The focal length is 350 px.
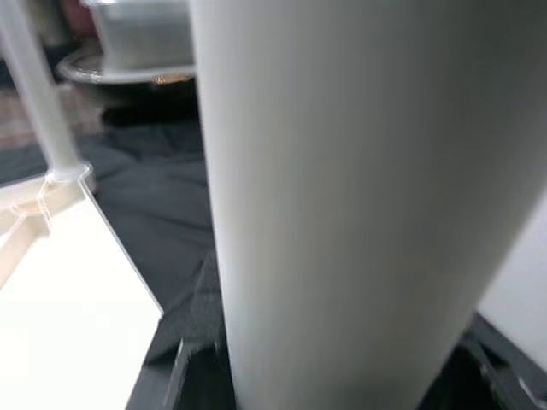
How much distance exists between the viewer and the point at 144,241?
38.0 cm

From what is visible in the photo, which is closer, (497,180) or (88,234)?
(497,180)

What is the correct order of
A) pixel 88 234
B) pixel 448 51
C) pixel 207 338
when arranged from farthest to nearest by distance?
pixel 88 234 → pixel 207 338 → pixel 448 51

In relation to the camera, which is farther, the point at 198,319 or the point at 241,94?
the point at 198,319

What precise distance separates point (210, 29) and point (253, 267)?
34mm

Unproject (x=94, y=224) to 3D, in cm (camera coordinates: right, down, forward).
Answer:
(-21.0, 2.4, 38.6)

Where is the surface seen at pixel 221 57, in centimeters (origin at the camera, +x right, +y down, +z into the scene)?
(-0.7, -1.8, 4.2)

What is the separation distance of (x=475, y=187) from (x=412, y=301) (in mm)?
20

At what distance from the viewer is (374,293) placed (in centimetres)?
5.1

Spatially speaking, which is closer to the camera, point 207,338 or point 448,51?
point 448,51

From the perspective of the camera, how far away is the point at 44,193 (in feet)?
1.373

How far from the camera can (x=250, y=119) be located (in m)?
0.043

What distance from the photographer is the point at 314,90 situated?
39 millimetres

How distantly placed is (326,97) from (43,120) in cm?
47.5

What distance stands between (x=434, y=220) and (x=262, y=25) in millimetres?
32

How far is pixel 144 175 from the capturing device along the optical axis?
490 millimetres

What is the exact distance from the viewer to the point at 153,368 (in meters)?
0.060

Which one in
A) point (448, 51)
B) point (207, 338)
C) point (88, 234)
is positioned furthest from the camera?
point (88, 234)

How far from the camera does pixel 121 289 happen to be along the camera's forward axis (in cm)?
31.0

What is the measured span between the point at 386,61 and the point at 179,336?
0.186 feet

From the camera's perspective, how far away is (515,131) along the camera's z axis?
40mm

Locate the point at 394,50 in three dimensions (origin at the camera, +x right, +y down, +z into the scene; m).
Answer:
(0.012, -0.016, 0.035)

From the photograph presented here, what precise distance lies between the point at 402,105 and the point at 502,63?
0.42 inches
